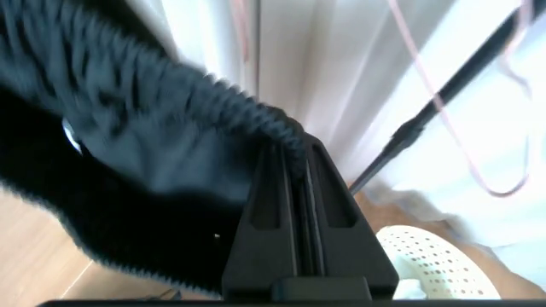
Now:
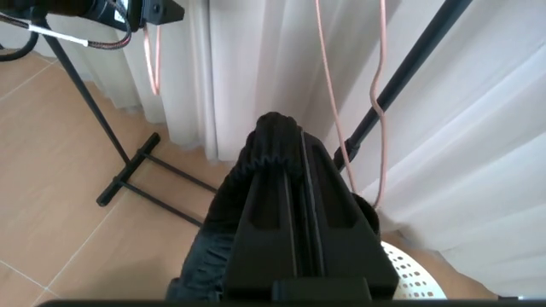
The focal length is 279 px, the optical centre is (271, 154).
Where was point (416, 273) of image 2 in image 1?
[465, 269]
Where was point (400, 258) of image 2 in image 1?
[448, 252]
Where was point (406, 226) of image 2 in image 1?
[454, 216]
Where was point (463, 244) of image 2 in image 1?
[522, 241]
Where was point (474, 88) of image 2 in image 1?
out of view
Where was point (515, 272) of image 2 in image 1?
out of view
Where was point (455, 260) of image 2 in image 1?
[509, 258]
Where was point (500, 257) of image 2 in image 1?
out of view
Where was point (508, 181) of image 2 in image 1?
out of view
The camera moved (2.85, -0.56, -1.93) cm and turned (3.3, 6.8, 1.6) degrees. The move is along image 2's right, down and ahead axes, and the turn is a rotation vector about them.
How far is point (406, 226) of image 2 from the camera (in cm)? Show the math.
Same point in image 1: (454, 216)
Lens distortion: small
Without the rotation = (454, 216) rotated by (-3.3, -6.8, -1.6) degrees = (414, 224)
Parallax in x = 414 − 406 = 8 px, too small to triangulate
Depth ≈ 114.5 cm
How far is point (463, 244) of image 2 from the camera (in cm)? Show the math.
Same point in image 1: (522, 241)
Lens distortion: small
Without the rotation = (522, 241) rotated by (-3.3, -6.8, -1.6) degrees = (474, 244)
Parallax in x = 474 − 463 = 11 px
Pixels from centre = 474 − 271 = 203 px
Depth = (focal length × move right − pixels from centre × move ahead) ÷ parallax = (279 × 2.85 − 203 × (-1.93)) ÷ 11 = (795.15 − (-391.79)) ÷ 11 = 1186.94 ÷ 11 = 107.9 cm
